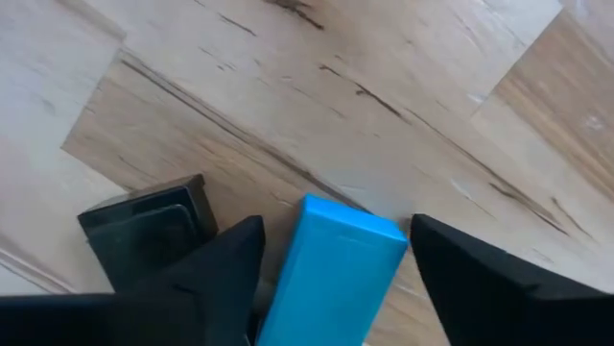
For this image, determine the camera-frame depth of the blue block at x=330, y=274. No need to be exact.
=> It's about 9 centimetres away.
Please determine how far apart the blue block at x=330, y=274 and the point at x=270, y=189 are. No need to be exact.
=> About 3 centimetres, straight-line.
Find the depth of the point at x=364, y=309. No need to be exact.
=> Depth: 10 centimetres.
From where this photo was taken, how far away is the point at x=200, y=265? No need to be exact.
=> It's roughly 7 centimetres from the lens.
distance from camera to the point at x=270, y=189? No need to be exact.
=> Maybe 10 centimetres.
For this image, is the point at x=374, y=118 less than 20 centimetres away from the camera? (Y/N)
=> Y
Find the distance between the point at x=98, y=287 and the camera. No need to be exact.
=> About 11 centimetres.
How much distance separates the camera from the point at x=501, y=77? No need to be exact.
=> I'd estimate 10 centimetres.
